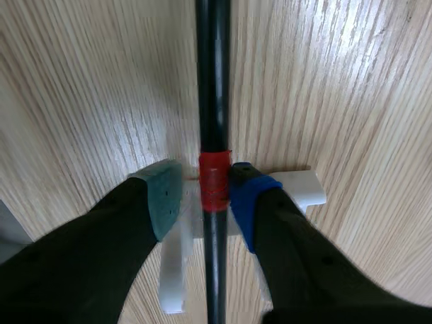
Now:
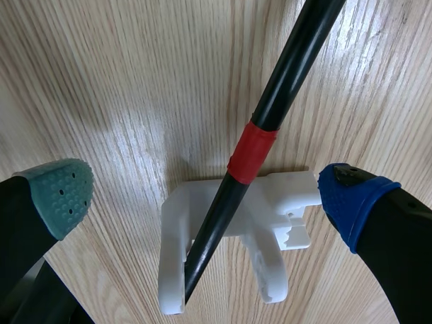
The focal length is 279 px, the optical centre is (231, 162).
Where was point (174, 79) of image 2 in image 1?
[177, 77]
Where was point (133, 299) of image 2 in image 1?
[133, 298]
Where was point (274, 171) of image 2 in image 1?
[276, 170]
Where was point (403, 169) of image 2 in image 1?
[405, 169]
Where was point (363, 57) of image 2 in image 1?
[367, 56]
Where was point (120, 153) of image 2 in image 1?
[121, 152]
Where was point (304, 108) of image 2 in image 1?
[306, 107]
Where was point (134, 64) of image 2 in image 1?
[137, 61]
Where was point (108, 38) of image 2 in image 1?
[110, 35]
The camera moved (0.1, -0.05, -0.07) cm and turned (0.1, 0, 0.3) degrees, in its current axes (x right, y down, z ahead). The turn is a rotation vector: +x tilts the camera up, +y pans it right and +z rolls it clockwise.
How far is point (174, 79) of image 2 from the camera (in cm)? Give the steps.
Match in image 1: (177, 77)
Lens distortion: small
With the camera's turn undone = (177, 77) rotated by (-0.1, 0, -0.3) degrees = (177, 78)
Shift in x = 177 − 174 = 3 px, too small to triangulate
Estimated depth ≈ 11.6 cm
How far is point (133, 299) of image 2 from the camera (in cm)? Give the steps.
Match in image 1: (133, 298)
Lens distortion: small
With the camera's turn undone = (133, 298) rotated by (-0.1, 0, -0.3) degrees = (134, 299)
Shift in x = 134 − 133 = 1 px, too small to triangulate
Estimated depth ≈ 23.5 cm
